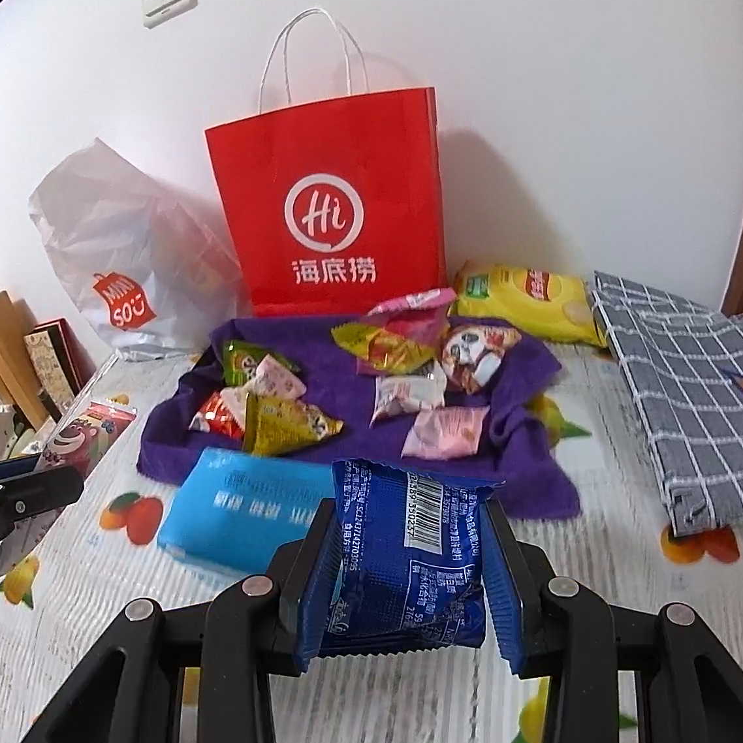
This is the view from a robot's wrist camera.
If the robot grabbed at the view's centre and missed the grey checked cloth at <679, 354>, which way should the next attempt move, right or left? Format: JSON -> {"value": "right"}
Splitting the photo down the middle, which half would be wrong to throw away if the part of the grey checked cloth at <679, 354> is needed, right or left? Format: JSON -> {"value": "right"}
